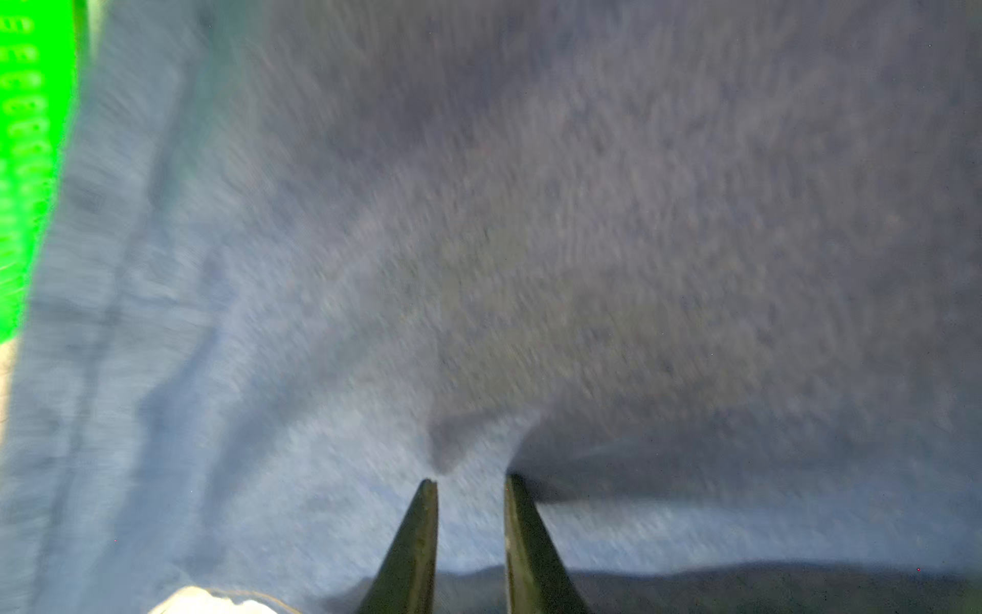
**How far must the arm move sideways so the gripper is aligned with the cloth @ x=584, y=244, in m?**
Right: 0.024 m

